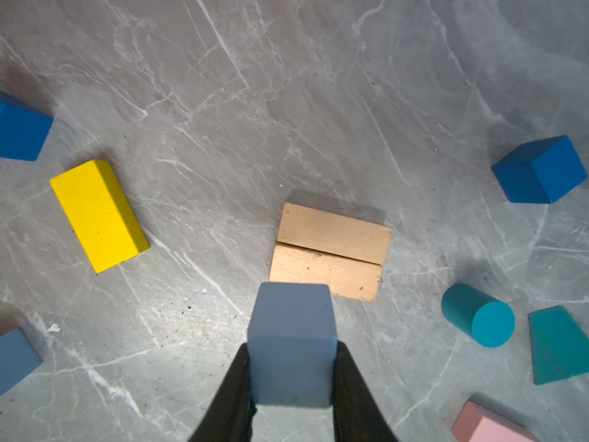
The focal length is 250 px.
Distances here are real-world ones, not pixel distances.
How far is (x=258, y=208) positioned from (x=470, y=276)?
0.552 ft

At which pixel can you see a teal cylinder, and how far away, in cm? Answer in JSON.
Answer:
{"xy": [476, 315], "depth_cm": 16.2}

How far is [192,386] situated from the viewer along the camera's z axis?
185 mm

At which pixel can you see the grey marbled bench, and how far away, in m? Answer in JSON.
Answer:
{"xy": [329, 96], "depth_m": 0.170}

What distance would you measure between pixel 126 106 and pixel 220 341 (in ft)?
0.539

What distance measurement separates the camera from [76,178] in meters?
0.149

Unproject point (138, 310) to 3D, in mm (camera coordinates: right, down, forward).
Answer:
(-110, 59, 176)

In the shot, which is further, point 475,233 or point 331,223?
point 475,233

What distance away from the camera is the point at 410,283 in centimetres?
18.9

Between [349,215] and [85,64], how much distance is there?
0.650 ft

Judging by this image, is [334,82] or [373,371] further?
[373,371]

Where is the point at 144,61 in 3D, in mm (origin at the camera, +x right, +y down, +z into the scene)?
(-98, -98, 159)

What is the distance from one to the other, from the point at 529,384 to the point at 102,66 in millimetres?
387

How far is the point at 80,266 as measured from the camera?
0.557ft

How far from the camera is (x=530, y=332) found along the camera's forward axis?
0.200m

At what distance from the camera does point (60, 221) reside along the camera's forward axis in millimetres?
166

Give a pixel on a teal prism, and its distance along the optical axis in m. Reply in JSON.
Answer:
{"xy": [563, 345], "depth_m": 0.185}

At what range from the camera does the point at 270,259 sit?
17.9 centimetres

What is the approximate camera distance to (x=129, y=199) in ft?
0.549

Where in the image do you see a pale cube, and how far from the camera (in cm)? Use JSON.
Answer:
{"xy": [292, 325], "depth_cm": 8.4}
